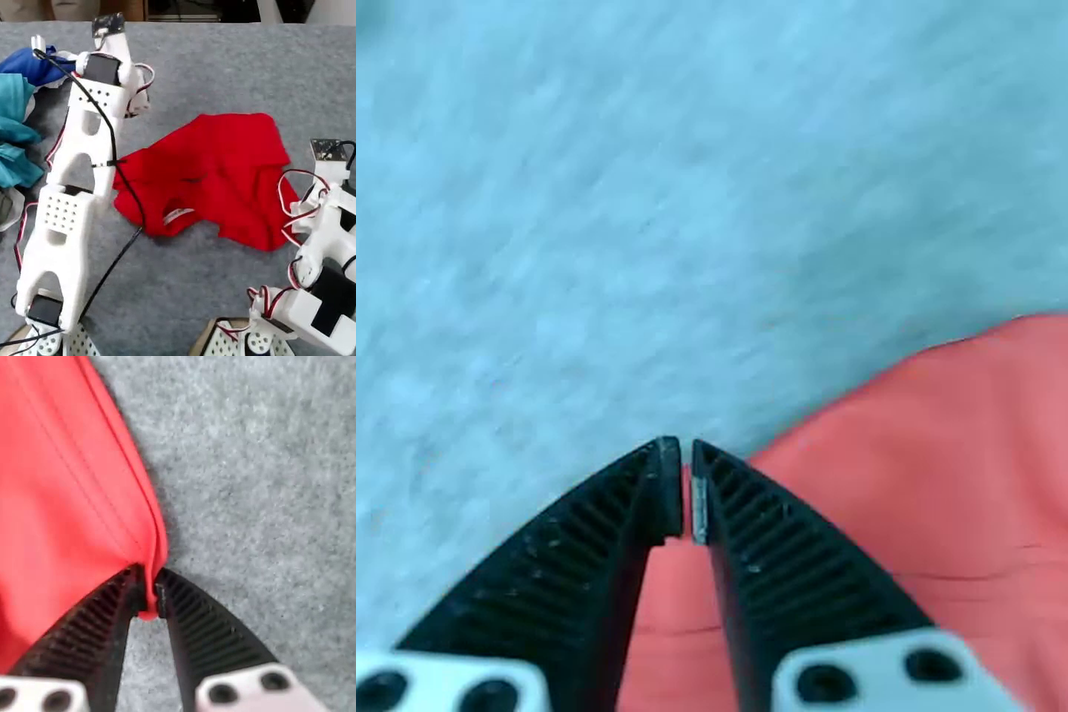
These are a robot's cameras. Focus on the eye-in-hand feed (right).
Quick one: depth of the spot at [782, 44] (millimeters)?
216
Of the spot at [448, 423] and the spot at [813, 540], which one is farther from the camera?
spot at [448, 423]
Looking at this photo, what's the depth of the spot at [362, 61] (millimeters)?
201
Checking: how far is the spot at [654, 410] from my camera right now (millimeters)?
218
How far away from the viewer does the spot at [633, 385] sit (millimeters)?
218
distance from camera to the spot at [480, 165] (millimeters)?
208
Distance between the spot at [782, 44] and the spot at [813, 540] please
In millimeters, please.
172
